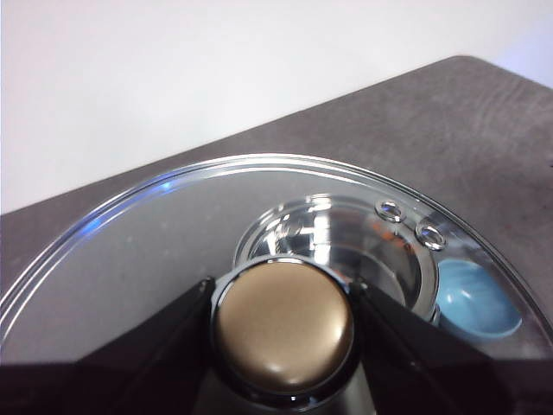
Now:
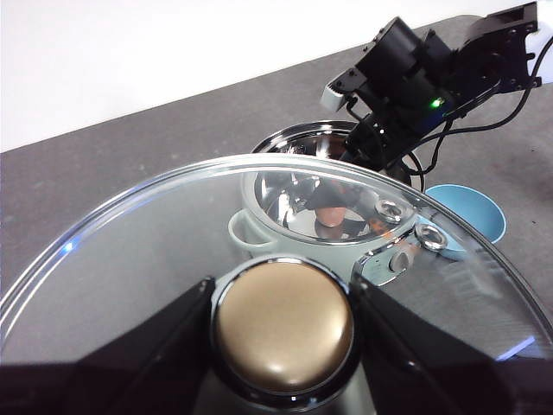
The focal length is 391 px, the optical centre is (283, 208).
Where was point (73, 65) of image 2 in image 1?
[54, 131]
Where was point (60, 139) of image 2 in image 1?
[41, 206]
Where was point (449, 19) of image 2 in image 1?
[443, 61]
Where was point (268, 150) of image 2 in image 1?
[261, 229]
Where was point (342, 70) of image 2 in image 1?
[336, 120]
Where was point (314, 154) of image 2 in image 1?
[311, 229]
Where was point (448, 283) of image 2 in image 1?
out of view
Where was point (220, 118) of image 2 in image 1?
hidden
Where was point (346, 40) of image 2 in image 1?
[339, 88]
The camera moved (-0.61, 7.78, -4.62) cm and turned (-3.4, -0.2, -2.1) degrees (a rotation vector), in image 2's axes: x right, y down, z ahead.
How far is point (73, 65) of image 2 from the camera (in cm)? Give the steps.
Same point in image 1: (54, 131)
Lens distortion: small
With the camera's turn undone = (54, 131) rotated by (3.4, 0.2, 2.1) degrees = (56, 98)
Shift in y = 98 - 65 = 33 px
Pixels from centre = 98 - 208 = -110 px
Depth = (focal length * move down - pixels from centre * move ahead) / shift = (391 * 7.78 - (-110) * (-4.62)) / 33 = (3041.98 - 508.2) / 33 = 2533.78 / 33 = 76.8 cm
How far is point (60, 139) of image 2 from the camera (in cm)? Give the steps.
Same point in image 1: (41, 206)
Lens distortion: small
With the camera's turn undone = (41, 206) rotated by (3.4, 0.2, 2.1) degrees = (43, 174)
Shift in y = 174 - 139 = 35 px
Pixels from centre = 174 - 208 = -34 px
Depth = (focal length * move down - pixels from centre * move ahead) / shift = (391 * 7.78 - (-34) * (-4.62)) / 35 = (3041.98 - 157.08) / 35 = 2884.9 / 35 = 82.4 cm
